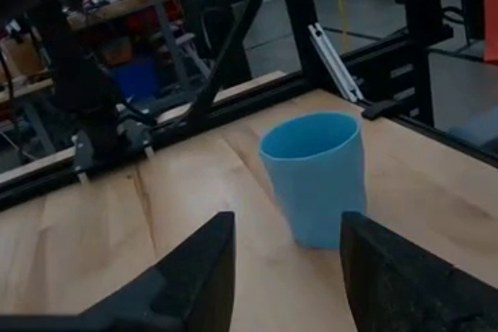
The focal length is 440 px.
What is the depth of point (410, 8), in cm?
79.6
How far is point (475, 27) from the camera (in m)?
3.194
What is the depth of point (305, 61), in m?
0.754
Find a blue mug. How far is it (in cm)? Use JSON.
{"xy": [316, 140], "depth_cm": 41.5}
